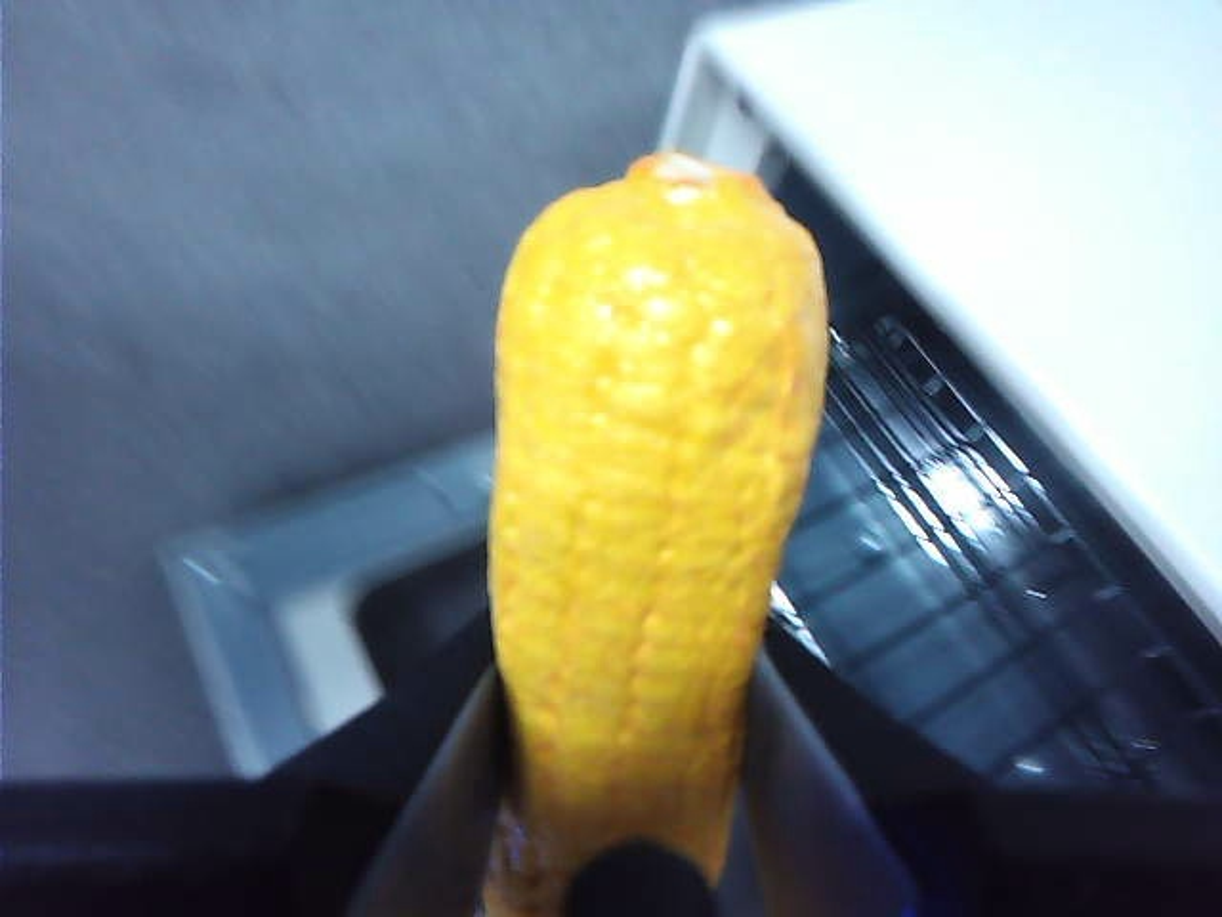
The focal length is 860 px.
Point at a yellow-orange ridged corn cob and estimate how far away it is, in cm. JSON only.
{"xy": [650, 518], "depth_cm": 8.5}
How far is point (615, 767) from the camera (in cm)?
9.9
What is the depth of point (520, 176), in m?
0.459
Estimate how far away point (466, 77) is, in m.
0.492
